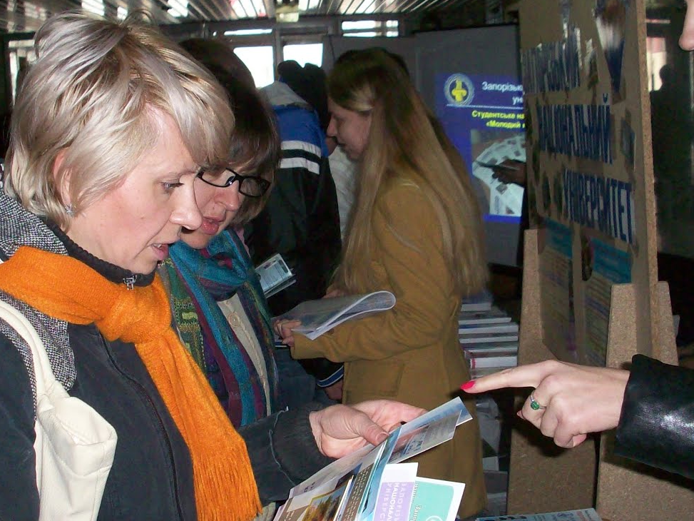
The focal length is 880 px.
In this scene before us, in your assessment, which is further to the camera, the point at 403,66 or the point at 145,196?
the point at 403,66

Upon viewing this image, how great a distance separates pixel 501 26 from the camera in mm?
6654

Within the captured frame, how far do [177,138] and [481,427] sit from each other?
9.57ft

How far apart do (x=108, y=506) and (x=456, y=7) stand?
1203 centimetres

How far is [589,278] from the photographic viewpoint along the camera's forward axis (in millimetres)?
2381

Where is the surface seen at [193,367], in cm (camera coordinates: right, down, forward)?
(-27, 19, 155)

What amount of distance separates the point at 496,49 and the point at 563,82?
4393 millimetres

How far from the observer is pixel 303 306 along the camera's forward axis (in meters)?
2.96

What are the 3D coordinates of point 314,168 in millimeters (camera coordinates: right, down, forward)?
(-133, -373, 3573)

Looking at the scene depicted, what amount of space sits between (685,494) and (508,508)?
3.29 feet

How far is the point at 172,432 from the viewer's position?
137 centimetres

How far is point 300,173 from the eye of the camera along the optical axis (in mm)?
3533

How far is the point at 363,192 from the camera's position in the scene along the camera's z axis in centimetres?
297

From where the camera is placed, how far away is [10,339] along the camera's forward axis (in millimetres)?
1100

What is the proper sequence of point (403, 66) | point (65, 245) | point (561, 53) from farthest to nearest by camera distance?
point (403, 66) → point (561, 53) → point (65, 245)

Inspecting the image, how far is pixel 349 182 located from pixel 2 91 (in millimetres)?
10553

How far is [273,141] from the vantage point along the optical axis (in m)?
2.30

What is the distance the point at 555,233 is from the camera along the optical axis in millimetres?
2752

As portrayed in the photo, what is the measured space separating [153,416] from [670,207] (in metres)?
5.22

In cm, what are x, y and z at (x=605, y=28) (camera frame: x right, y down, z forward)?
(59, -53, 204)

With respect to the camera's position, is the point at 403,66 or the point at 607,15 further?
the point at 403,66

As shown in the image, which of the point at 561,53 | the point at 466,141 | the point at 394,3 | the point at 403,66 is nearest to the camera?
the point at 561,53

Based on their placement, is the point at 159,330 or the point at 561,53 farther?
the point at 561,53
